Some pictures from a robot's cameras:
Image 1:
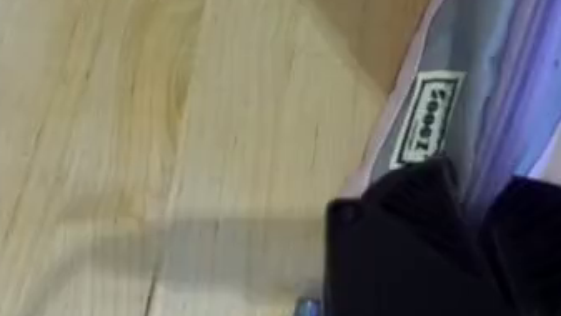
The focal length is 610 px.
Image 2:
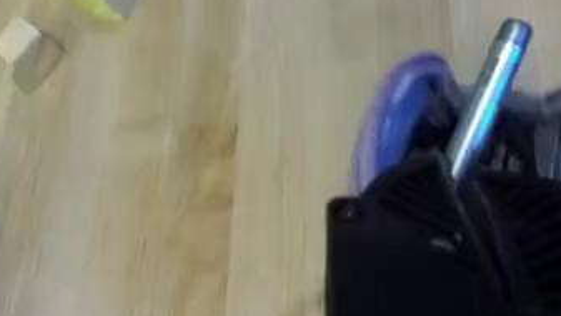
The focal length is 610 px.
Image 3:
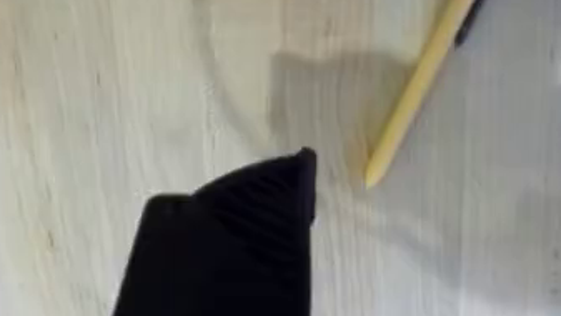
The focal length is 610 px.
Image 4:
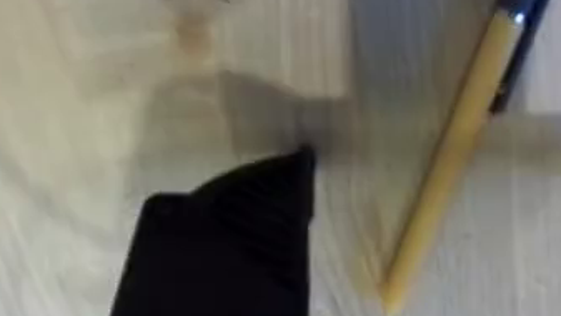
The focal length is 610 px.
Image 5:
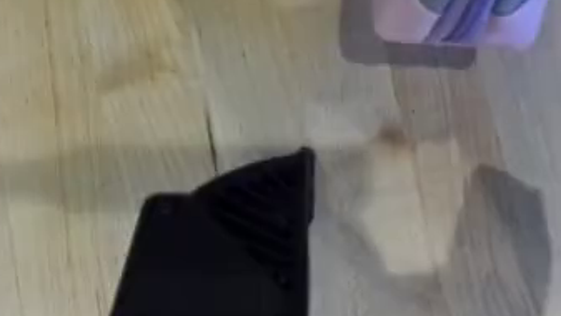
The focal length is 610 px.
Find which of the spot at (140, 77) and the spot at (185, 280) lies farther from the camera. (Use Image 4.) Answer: The spot at (140, 77).
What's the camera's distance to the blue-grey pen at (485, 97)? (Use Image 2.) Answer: Roughly 18.3 cm from the viewpoint.
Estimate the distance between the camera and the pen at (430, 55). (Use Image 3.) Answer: 28.3 cm.
